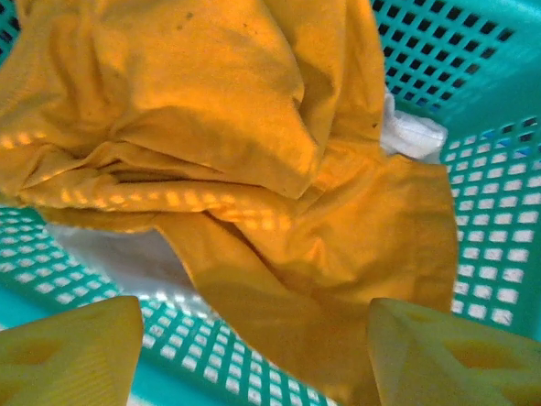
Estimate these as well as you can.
What's the range from the camera to the basket at x=495, y=177 in cm? Answer in JSON. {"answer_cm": 20.8}
How much do the fingers need to go left or right to get in line with the basket at x=495, y=177 in cm? Answer in JSON. Count left as positive. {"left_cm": -14.3}
